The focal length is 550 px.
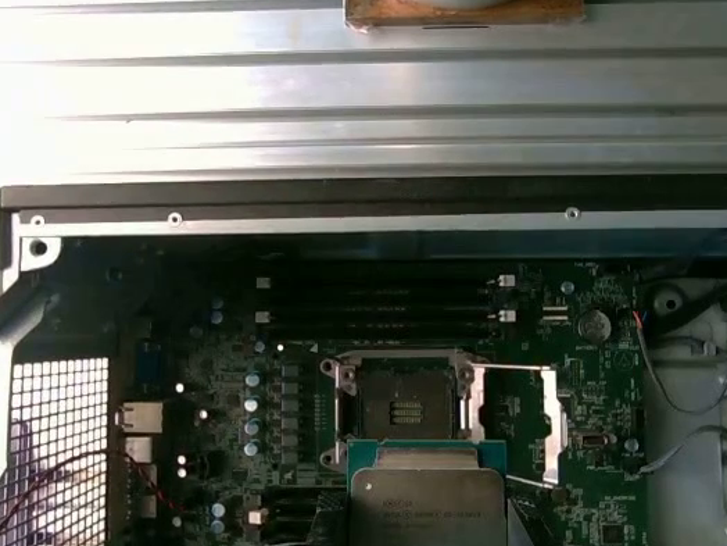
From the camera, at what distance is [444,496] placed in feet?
0.468

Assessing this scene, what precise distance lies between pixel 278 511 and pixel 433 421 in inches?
4.17

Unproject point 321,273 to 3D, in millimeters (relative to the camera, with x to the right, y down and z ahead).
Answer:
(-26, 0, 339)

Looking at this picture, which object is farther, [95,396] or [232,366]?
[232,366]

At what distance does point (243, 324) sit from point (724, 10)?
37.3 cm

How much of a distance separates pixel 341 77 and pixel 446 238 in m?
0.156

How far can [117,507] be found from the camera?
306 mm

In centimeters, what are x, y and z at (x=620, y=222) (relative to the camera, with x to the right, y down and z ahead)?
(8.9, -1.7, 18.5)

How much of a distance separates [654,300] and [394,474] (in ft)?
0.863

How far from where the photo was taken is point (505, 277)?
0.314 meters

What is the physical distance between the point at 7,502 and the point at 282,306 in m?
0.164

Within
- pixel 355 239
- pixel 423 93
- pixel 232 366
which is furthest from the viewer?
pixel 423 93

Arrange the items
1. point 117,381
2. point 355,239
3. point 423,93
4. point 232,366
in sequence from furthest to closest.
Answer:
1. point 423,93
2. point 232,366
3. point 117,381
4. point 355,239

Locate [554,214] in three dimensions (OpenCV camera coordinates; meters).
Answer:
(0.065, -0.020, 0.185)

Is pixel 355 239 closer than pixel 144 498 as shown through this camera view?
Yes

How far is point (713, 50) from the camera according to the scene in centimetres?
35.1

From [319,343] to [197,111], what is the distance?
6.87 inches

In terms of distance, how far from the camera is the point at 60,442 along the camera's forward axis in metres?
0.262

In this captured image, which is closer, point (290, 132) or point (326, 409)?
point (326, 409)

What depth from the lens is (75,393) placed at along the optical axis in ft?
0.907

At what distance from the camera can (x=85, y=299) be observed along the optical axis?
0.249 m

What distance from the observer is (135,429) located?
1.017ft

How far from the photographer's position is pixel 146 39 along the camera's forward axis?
14.98 inches
